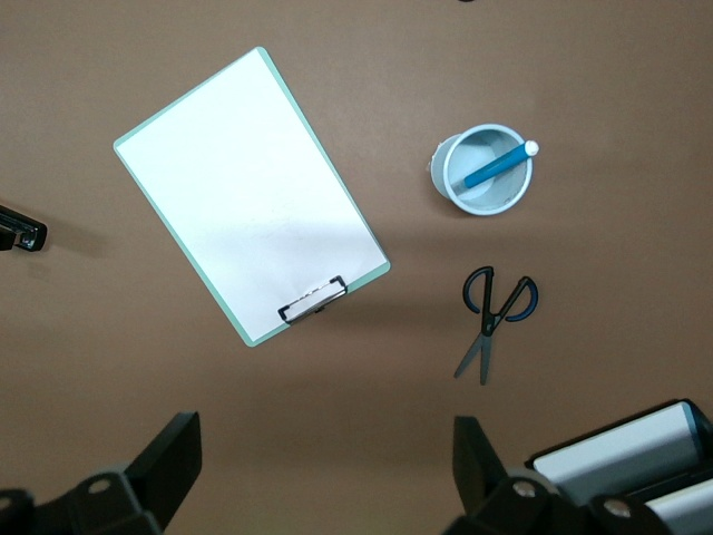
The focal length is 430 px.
Would someone who claims the scissors lies left of the image centre be mistaken? Format: JSON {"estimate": "yes"}
Is the pixel column number of the scissors higher than that of the image's centre column? Format: JSON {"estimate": "yes"}
Which direction, right or left, would you tug the cup to get it farther from the middle of the image? Format: JSON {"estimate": "right"}
Suppose the photo fades out column by column, beginning on the right. Is the cup gone before the middle of the picture? Format: JSON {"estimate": "yes"}
